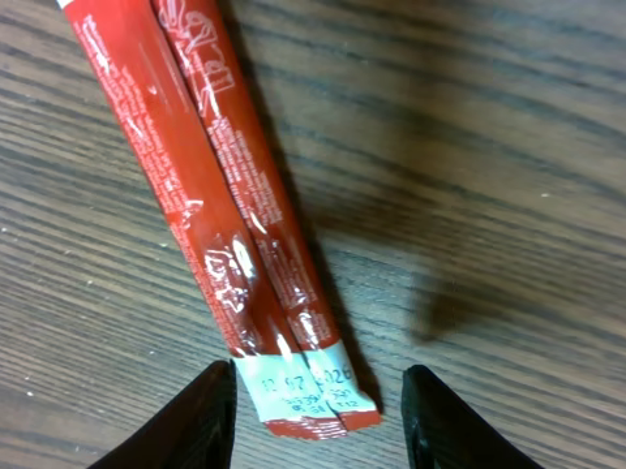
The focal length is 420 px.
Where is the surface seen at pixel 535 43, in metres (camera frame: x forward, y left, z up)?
(0.073, -0.039, 0.034)

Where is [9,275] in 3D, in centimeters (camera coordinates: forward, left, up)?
(12.3, 8.7, -1.2)

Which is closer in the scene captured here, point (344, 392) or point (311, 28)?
point (311, 28)

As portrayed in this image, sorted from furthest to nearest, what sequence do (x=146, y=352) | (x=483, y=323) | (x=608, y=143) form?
(x=146, y=352) → (x=483, y=323) → (x=608, y=143)

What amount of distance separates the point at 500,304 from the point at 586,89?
0.156 ft

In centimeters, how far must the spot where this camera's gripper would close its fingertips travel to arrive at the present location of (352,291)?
2.3

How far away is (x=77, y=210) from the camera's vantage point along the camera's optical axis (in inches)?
4.27

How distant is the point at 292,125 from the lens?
0.290 feet

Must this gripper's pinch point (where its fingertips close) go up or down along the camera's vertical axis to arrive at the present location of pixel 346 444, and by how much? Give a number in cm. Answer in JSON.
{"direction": "down", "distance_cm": 2.7}

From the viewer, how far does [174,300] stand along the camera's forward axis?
0.375 ft

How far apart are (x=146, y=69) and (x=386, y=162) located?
51 millimetres

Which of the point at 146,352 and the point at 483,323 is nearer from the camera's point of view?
the point at 483,323

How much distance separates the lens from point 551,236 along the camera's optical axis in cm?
8.7

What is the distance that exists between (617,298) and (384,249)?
0.05 m

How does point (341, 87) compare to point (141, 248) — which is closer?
point (341, 87)

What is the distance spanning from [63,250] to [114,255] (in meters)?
0.01

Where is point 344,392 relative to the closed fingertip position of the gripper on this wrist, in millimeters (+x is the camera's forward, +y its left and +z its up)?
(12, -6, -6)

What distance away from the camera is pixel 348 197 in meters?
0.09

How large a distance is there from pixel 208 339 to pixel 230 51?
0.07m

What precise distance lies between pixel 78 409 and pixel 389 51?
5.75 inches

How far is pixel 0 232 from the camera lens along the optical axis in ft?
0.38

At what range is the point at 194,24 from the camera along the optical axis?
0.08 meters

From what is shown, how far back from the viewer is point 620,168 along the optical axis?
0.08 m

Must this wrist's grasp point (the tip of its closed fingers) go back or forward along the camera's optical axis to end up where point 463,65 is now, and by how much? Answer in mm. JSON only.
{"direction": "back", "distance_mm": 18}

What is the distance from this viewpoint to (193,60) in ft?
0.27

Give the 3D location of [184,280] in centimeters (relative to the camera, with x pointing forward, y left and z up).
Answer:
(11.1, 3.3, -1.2)

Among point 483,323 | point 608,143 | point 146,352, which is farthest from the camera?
point 146,352
